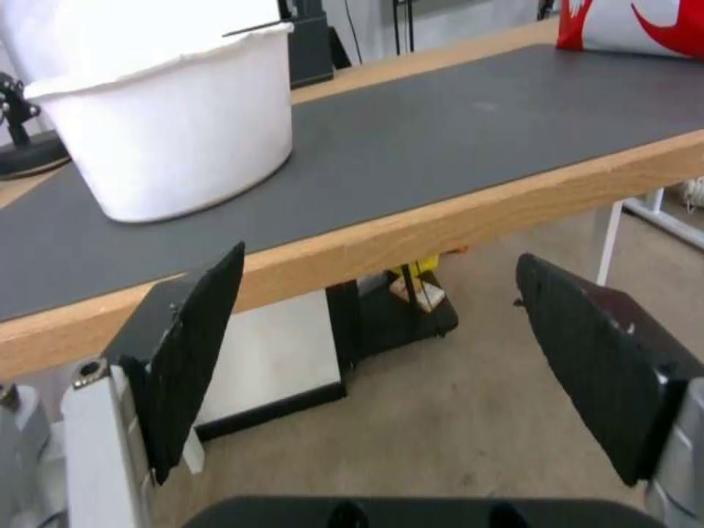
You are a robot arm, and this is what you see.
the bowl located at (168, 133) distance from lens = 27.3 cm
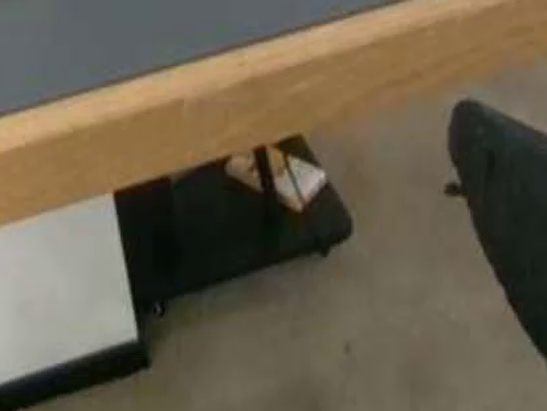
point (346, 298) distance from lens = 126.4 cm
